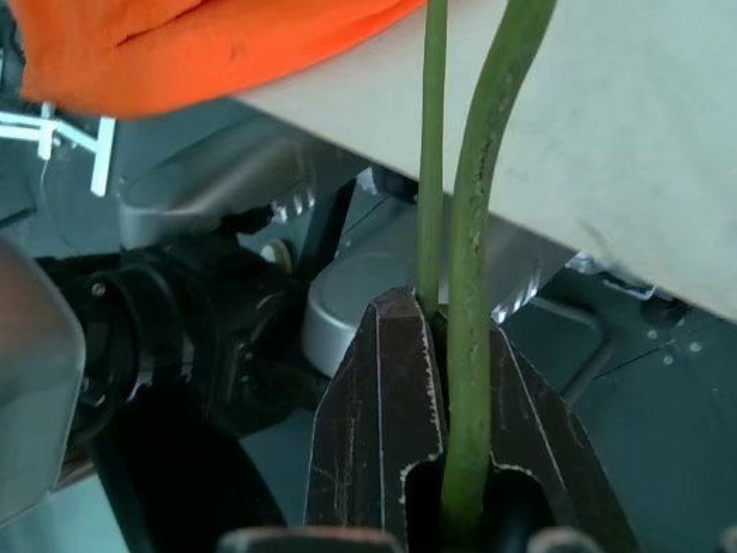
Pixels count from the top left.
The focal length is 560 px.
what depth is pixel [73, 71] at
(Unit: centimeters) 27.8cm
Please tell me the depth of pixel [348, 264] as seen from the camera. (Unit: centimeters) 36.7cm
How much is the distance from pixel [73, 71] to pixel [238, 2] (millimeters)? 111mm
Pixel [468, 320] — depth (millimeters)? 66mm
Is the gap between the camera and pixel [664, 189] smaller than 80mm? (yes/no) No
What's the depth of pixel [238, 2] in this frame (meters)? 0.220m
